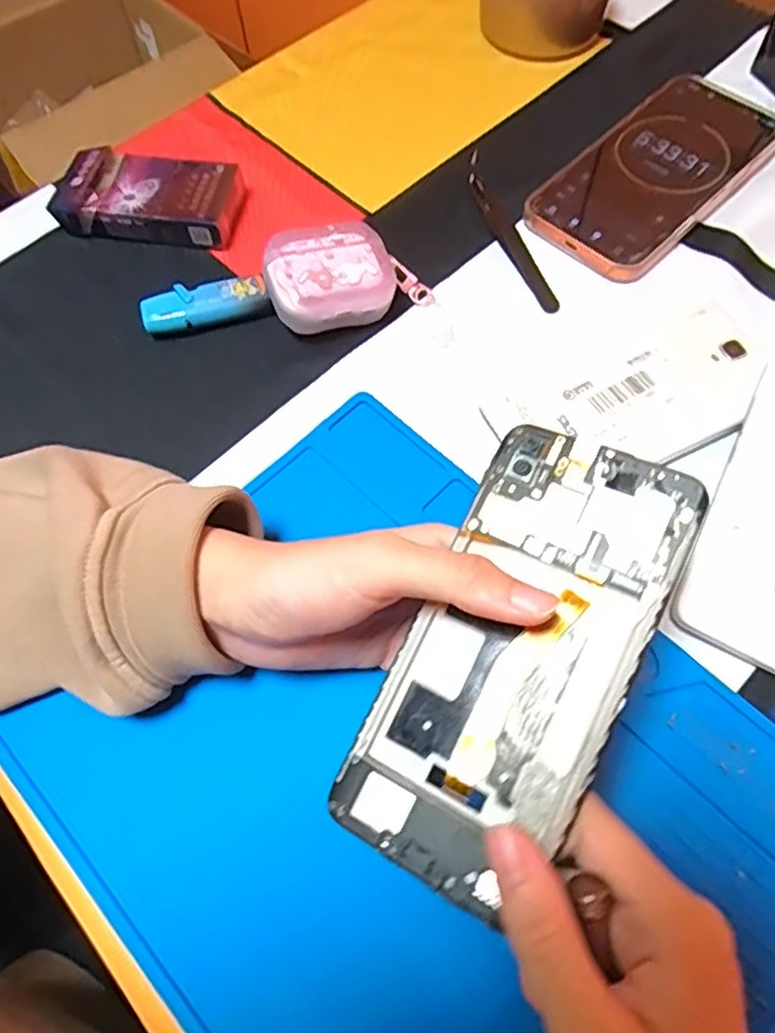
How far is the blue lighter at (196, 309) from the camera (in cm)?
36.2
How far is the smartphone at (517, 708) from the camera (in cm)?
21.4
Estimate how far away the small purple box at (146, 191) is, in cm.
39.0
